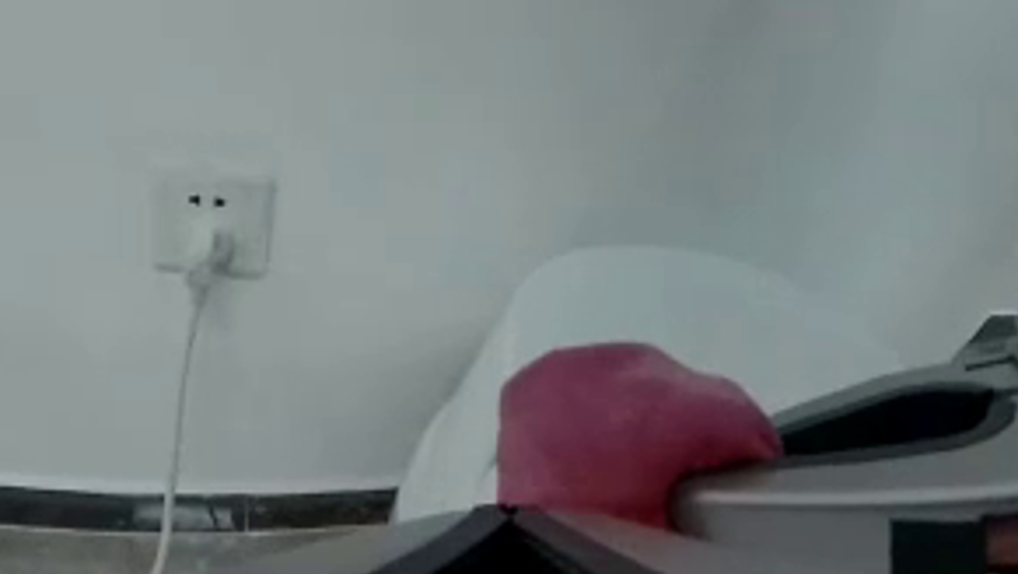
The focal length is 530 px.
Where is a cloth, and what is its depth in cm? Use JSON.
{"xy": [603, 428], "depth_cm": 13.3}
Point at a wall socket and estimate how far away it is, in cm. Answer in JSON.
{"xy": [190, 197], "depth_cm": 32.6}
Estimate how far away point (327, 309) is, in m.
0.419
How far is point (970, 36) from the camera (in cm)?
46.5
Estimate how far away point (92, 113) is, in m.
0.278
